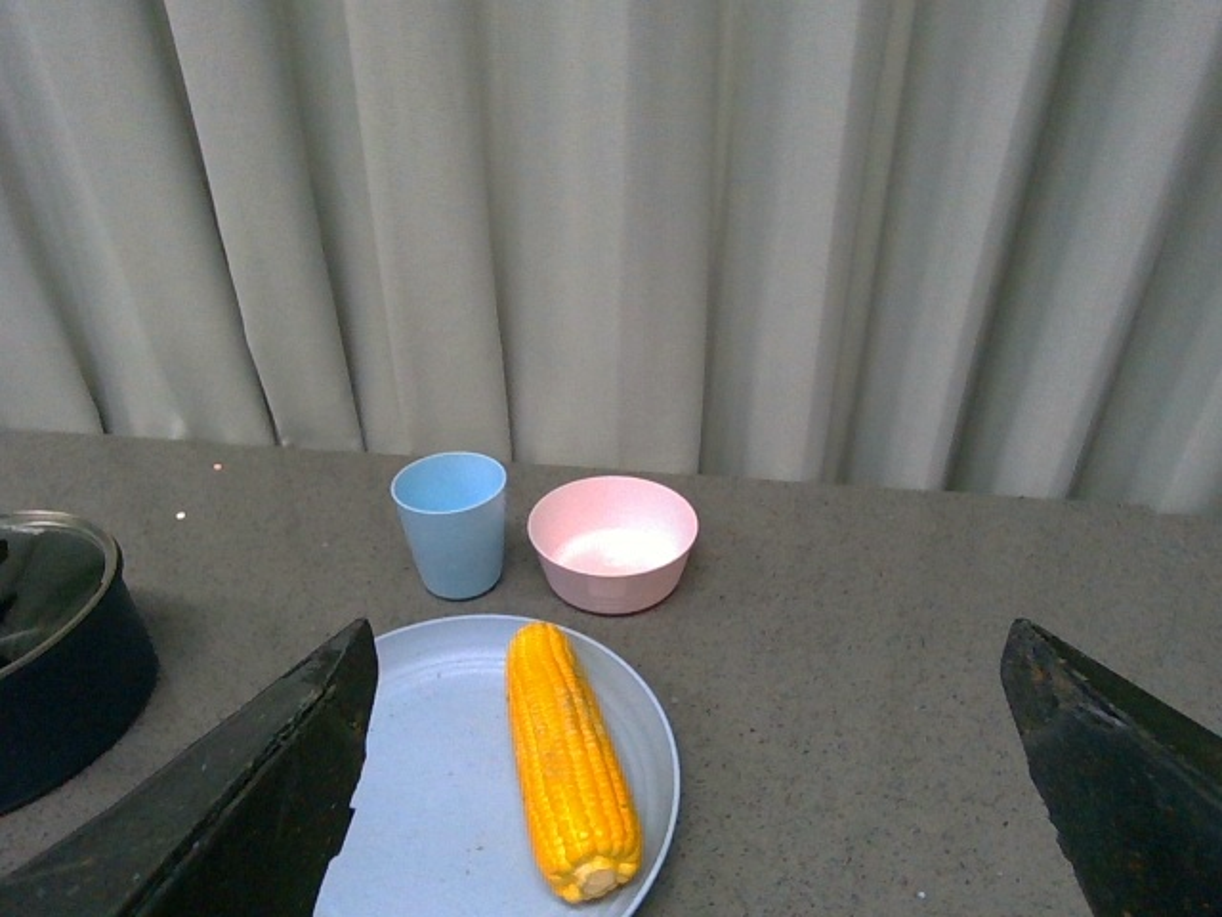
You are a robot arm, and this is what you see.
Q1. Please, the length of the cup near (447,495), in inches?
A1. Roughly 4.1 in.

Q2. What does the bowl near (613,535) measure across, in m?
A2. Approximately 0.113 m.

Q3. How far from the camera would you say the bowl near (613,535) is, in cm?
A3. I'd say 58.9 cm.

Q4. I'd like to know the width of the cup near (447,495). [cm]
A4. It's about 6.8 cm across.

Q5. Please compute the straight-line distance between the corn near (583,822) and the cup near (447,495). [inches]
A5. Somewhere around 10.9 in.

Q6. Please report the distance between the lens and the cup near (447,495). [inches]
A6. The cup near (447,495) sits about 21.7 in away.

